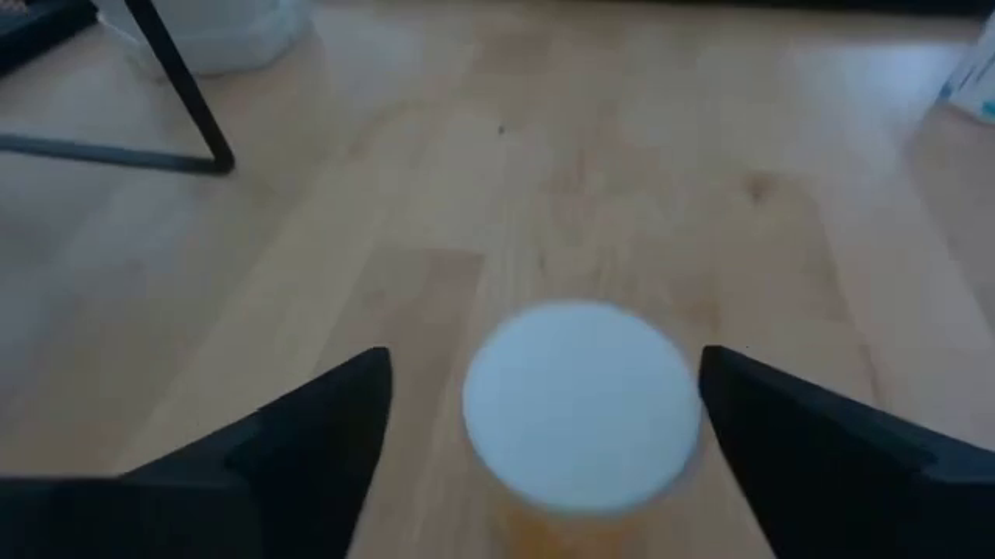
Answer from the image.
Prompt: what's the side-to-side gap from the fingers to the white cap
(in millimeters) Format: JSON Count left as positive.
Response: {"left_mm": -5}

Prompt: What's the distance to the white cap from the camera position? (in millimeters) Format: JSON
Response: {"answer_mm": 92}

